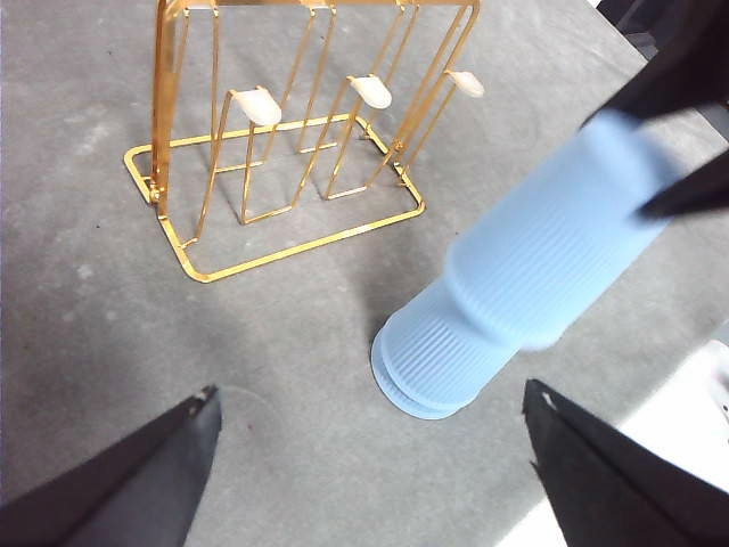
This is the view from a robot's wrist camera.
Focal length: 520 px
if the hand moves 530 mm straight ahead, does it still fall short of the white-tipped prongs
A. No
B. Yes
A
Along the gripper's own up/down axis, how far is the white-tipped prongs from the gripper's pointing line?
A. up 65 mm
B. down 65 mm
A
